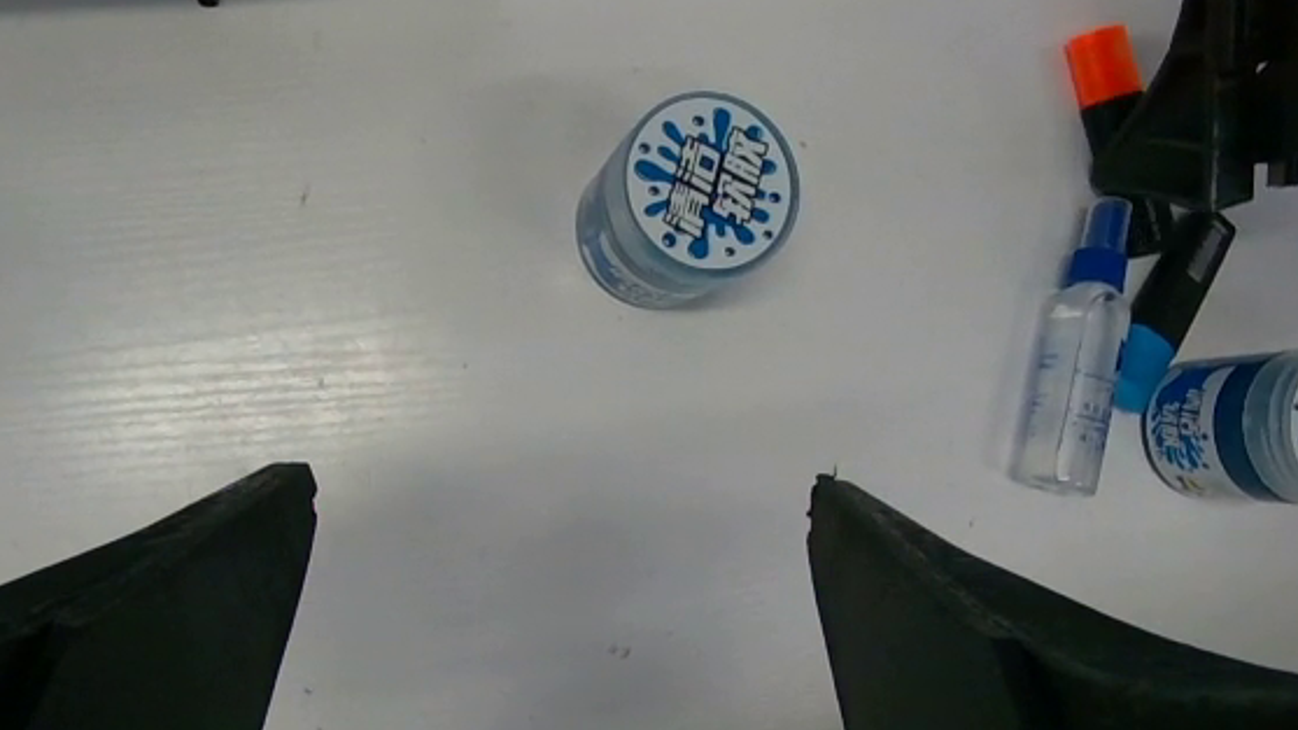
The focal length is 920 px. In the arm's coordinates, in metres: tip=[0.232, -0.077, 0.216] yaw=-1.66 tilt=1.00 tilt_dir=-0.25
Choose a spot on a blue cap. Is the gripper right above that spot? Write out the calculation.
Blue cap: pixel (1101, 262)
Where the gripper would land: (451, 485)
Error right in the picture ≈ 0.272 m
Error up in the picture ≈ 0.097 m
Picture right, in the arm's axes = (cos(yaw), sin(yaw)) = (cos(-1.66), sin(-1.66)) = (-0.089, -0.996)
Picture up, in the arm's axes = (-sin(yaw), cos(yaw)) = (0.996, -0.089)
Move = error right · picture right + error up · picture up = 0.272 · (-0.089, -0.996) + 0.097 · (0.996, -0.089) = (0.072, -0.280) m
Target = tip + move = (0.232, -0.077) + (0.072, -0.280) = (0.304, -0.357) m
Length of the move = √(0.072² + (-0.280)²) = 0.289 m
Lined up (within 0.02 m)? 0.289 ≥ 0.02, so no
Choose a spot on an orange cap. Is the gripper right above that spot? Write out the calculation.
Orange cap: pixel (1101, 59)
Where the gripper would land: (451, 485)
Error right in the picture ≈ 0.282 m
Error up in the picture ≈ 0.191 m
Picture right, in the arm's axes = (cos(yaw), sin(yaw)) = (cos(-1.66), sin(-1.66)) = (-0.089, -0.996)
Picture up, in the arm's axes = (-sin(yaw), cos(yaw)) = (0.996, -0.089)
Move = error right · picture right + error up · picture up = 0.282 · (-0.089, -0.996) + 0.191 · (0.996, -0.089) = (0.165, -0.298) m
Target = tip + move = (0.232, -0.077) + (0.165, -0.298) = (0.397, -0.375) m
Length of the move = √(0.165² + (-0.298)²) = 0.341 m
Lined up (within 0.02 m)? 0.341 ≥ 0.02, so no
